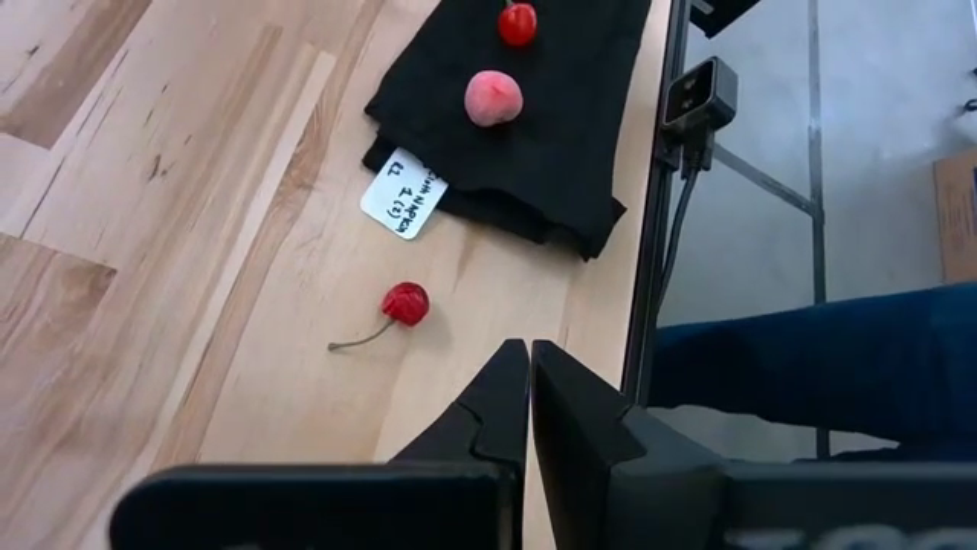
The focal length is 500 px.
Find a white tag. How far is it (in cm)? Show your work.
Location: (405, 191)
Edges: (377, 176), (431, 212)
Apparent size = √((431 − 377)² + (212 − 176)²) = 65 px
True size ≈ 3.5 cm
Distance from the camera = focal length × true size / apparent size = 500 × 3.5 / 65 = 26.9 cm
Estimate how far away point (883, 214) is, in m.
2.261
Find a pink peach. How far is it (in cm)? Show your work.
Location: (493, 93)
Edges: (464, 104), (519, 90)
Apparent size = √((519 − 464)² + (104 − 90)²) = 57 px
True size ≈ 3.4 cm
Distance from the camera = focal length × true size / apparent size = 500 × 3.4 / 57 = 29.8 cm
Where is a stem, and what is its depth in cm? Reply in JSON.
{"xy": [347, 344], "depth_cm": 25.0}
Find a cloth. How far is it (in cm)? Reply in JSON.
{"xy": [524, 168], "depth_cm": 29.6}
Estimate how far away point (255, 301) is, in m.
0.237
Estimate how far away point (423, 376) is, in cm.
26.4
